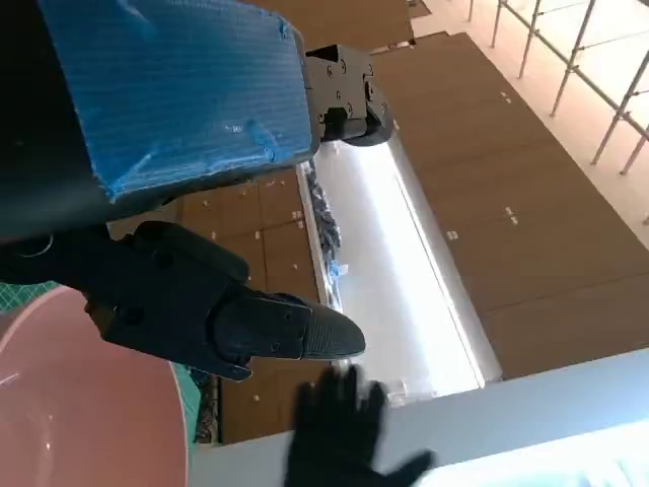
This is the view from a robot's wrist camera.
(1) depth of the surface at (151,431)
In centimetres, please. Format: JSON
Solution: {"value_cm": 32.1}
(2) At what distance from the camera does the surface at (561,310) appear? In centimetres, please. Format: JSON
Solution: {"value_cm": 176.1}
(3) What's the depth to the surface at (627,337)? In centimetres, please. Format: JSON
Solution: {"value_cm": 163.9}
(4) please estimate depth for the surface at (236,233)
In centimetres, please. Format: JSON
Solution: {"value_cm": 243.8}
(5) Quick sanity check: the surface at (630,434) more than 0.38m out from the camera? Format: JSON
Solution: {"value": true}
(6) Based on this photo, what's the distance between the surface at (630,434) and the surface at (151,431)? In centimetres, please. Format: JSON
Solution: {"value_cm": 101.6}
